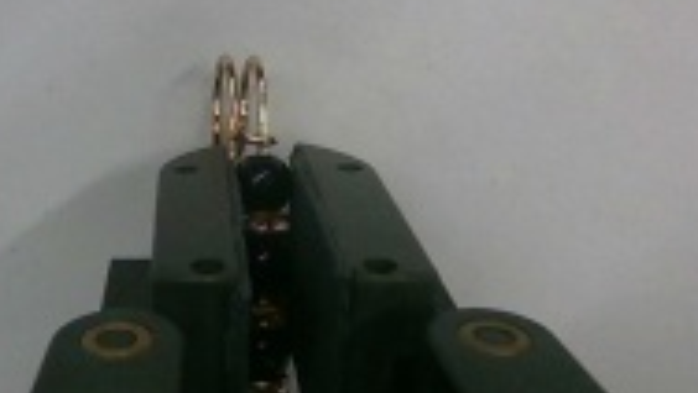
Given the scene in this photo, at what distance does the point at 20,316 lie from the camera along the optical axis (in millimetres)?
107

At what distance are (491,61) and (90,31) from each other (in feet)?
0.185

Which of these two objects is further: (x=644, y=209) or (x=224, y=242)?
(x=644, y=209)

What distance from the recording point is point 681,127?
12.3 cm

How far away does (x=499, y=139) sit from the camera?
0.391 ft

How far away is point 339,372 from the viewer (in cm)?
8.3

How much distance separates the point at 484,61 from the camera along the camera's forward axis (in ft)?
0.392

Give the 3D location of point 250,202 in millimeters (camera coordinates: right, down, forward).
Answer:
(-13, 1, 101)

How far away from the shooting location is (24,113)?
109 mm

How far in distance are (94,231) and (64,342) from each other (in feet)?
0.131

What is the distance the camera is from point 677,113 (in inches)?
4.86

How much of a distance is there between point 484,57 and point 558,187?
0.021 m

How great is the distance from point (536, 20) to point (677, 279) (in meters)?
0.042

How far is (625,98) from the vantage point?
122mm

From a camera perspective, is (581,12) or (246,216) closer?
(246,216)

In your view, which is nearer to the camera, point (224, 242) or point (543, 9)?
point (224, 242)

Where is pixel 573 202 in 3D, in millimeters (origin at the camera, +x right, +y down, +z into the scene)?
(31, 1, 120)

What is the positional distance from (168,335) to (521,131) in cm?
6.5

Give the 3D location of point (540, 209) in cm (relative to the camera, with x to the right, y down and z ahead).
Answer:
(2.6, 0.2, 12.0)

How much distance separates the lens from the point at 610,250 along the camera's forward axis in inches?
4.76
